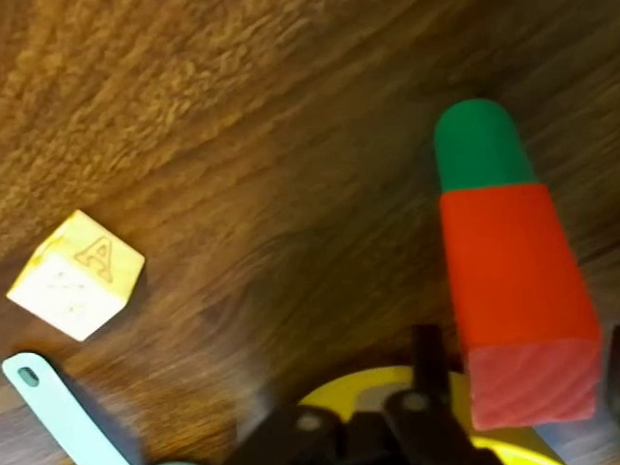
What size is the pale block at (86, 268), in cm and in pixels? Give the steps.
True size ~ 3.9 cm
Edge pixels: (49, 323), (111, 233)
Apparent size = sqrt((111 - 49)**2 + (323 - 233)**2) = 109 px
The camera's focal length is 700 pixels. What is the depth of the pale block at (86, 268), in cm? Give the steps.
Depth = focal length * true size / apparent size = 700 * 3.9 / 109 = 25.0 cm
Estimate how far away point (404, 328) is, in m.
0.307
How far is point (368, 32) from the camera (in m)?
0.221
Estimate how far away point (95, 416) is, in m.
0.336
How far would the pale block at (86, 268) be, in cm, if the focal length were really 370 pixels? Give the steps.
Depth = focal length * true size / apparent size = 370 * 3.9 / 109 = 13.2 cm
